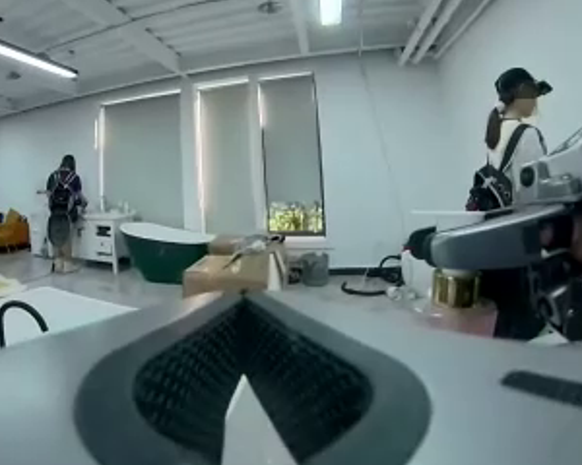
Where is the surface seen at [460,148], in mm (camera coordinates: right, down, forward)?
(1966, -862, 3106)

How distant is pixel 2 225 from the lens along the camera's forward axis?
3.849 m

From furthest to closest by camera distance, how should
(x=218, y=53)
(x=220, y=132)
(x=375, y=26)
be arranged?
(x=220, y=132) > (x=218, y=53) > (x=375, y=26)

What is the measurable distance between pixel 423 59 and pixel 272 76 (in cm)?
199.3

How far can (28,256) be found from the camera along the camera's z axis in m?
3.858

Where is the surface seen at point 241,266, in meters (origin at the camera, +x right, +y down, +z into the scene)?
(-0.393, 0.282, 2.395)

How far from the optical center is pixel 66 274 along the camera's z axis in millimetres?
3390

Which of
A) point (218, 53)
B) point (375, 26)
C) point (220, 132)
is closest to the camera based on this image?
point (375, 26)

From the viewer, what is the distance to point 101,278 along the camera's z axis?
343.2cm

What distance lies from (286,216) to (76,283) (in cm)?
284.2

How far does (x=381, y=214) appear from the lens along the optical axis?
366.7 cm

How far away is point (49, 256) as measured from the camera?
3.985 metres

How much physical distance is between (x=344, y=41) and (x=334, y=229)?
7.642ft

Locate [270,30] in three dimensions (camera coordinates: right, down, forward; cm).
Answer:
(-16.3, -225.8, 276.4)

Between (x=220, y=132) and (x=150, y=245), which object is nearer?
(x=150, y=245)

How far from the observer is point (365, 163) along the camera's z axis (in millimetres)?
3576

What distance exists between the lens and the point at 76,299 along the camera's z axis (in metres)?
1.485

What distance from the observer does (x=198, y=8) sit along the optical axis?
217.0 cm

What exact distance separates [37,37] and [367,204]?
14.539 ft

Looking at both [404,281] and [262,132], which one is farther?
[262,132]

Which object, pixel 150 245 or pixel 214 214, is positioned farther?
pixel 214 214

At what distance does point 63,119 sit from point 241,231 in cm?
370.4

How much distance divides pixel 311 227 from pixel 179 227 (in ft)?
6.085
